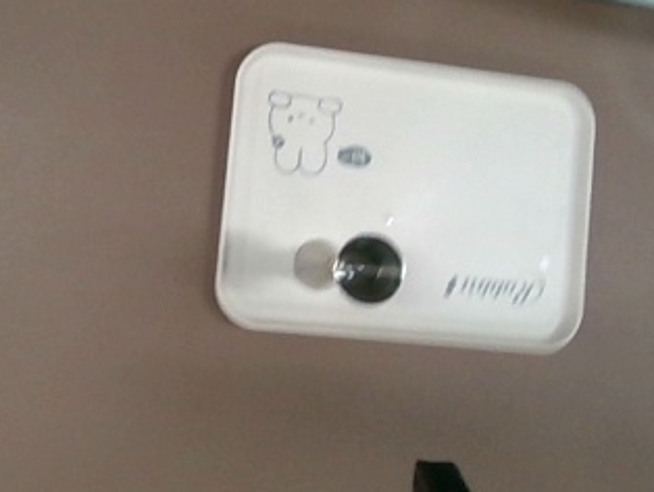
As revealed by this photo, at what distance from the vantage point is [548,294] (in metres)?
0.703

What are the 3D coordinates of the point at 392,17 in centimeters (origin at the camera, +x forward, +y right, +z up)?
(66.2, 5.2, 18.7)

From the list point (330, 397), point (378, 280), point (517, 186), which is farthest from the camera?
point (517, 186)

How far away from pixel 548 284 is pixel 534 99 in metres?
0.156

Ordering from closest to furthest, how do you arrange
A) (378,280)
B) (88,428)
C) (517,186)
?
1. (378,280)
2. (88,428)
3. (517,186)

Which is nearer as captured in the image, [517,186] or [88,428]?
[88,428]

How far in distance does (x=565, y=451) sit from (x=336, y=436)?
201mm

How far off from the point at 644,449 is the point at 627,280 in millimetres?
145

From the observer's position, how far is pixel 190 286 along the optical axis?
24.34 inches

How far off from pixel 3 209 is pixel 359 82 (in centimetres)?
29.6

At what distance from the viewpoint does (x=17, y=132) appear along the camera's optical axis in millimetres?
579

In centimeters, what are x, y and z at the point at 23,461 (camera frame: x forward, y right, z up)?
(58.4, -22.5, -16.1)

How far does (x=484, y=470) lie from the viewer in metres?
0.691

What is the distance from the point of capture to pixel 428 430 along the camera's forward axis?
2.219ft

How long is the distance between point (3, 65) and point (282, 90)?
21.5 centimetres

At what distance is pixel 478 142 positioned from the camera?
0.683 m

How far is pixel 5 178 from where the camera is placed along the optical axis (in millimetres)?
577

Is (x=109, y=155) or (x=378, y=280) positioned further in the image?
(x=109, y=155)

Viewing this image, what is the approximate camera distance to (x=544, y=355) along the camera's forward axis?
0.705 m

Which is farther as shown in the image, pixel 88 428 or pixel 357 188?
pixel 357 188

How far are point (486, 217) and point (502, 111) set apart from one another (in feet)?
0.294

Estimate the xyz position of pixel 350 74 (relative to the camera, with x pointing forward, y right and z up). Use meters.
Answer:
(0.649, 0.018, 0.138)

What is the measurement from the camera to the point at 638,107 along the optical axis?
0.728 metres
